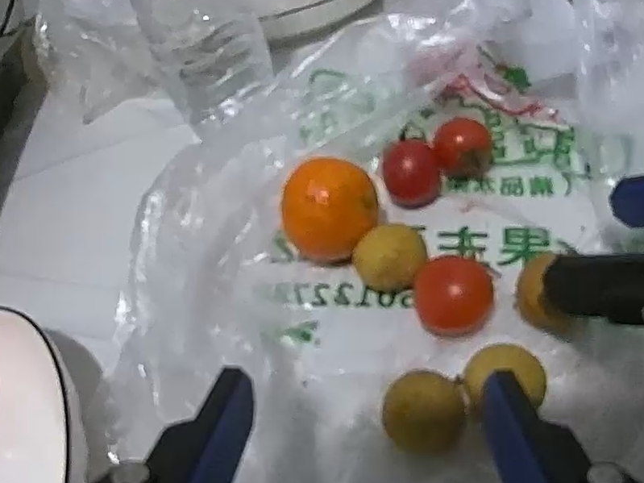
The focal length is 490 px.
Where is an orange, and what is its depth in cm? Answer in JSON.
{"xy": [329, 197], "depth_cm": 18.2}
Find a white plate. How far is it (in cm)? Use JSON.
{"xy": [25, 447], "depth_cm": 16.0}
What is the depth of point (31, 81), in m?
0.479
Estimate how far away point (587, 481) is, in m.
0.068
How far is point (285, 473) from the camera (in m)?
0.144
